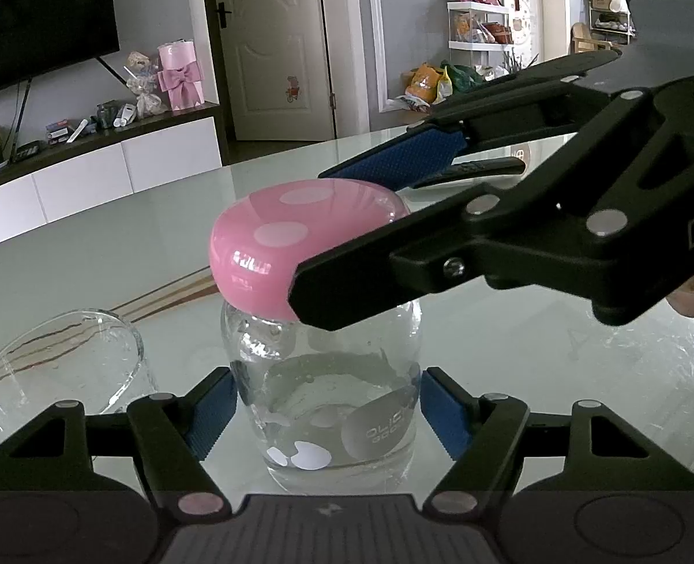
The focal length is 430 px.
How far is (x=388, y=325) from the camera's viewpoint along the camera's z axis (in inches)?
4.64

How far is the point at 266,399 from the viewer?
0.419ft

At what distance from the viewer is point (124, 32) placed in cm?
136.0

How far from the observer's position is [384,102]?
1986 millimetres

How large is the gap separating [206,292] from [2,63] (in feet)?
5.46

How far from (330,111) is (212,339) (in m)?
1.96

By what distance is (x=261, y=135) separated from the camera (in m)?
2.26

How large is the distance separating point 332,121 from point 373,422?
2.11 metres

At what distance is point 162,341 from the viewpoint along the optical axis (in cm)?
29.0

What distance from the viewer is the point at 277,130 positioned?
2.21 metres

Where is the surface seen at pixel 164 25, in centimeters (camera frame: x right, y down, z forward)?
(-74.9, -106.8, 143.0)

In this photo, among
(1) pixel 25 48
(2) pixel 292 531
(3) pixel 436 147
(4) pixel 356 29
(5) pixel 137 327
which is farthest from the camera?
(4) pixel 356 29

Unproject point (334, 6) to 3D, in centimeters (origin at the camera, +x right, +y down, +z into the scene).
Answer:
(-4.4, -128.6, 170.6)

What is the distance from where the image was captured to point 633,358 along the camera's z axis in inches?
9.23

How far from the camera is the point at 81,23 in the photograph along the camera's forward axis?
120.2 centimetres

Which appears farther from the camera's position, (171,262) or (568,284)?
(171,262)

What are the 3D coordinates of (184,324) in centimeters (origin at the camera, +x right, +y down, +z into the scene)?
(-12.1, 3.2, 30.5)

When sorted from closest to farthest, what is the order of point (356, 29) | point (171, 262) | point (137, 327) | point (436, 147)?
point (436, 147), point (137, 327), point (171, 262), point (356, 29)

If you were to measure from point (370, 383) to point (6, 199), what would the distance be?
5.527ft

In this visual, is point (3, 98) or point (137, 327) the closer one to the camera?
point (137, 327)

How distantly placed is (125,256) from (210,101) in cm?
149.3

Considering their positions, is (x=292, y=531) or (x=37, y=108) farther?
(x=37, y=108)

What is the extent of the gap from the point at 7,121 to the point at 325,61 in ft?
4.92
